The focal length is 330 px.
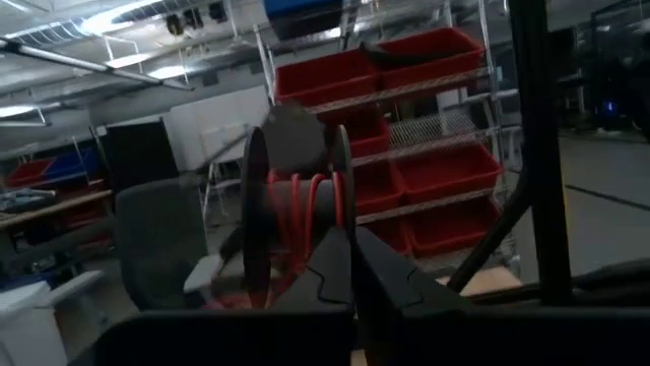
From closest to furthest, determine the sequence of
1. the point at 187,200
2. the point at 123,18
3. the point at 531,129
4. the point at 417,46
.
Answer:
the point at 531,129, the point at 187,200, the point at 417,46, the point at 123,18

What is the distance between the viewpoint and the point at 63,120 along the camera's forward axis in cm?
478.4

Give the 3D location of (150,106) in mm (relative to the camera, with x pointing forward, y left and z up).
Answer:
(4854, 2621, 1182)

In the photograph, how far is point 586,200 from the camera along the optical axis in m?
3.012

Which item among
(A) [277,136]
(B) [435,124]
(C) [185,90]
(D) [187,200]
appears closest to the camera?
(A) [277,136]

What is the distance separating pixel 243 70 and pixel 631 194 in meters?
4.773

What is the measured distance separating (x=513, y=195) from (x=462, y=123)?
69.18 inches

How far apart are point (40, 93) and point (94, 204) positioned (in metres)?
2.410

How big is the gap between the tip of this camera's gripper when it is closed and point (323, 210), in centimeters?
2.1

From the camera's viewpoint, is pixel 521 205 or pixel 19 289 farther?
pixel 19 289

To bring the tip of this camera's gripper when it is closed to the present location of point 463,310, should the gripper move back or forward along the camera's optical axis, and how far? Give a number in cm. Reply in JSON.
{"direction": "back", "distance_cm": 6.8}

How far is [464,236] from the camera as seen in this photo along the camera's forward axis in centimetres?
189.3

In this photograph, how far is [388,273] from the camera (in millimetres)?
73

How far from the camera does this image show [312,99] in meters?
1.808

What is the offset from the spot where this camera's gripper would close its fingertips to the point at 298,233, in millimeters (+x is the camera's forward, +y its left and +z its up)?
(16, 21, 1)

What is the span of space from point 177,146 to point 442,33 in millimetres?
4165

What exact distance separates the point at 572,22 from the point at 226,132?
515.9 centimetres

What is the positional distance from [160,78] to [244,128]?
1388mm

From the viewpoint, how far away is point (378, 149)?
6.339 ft

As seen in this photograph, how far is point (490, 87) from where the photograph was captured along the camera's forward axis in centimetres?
189.4

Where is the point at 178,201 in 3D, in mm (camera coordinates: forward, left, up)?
(1437, 653, -70)

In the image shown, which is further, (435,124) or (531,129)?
(435,124)

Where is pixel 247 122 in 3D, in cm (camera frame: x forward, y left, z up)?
(490.5, 119.1, 94.4)

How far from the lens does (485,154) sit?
6.397 feet

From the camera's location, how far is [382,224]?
2.009 metres

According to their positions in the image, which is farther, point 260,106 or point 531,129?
point 260,106

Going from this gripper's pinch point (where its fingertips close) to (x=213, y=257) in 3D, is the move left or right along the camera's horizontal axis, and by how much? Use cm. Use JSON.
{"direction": "left", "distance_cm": 45.2}
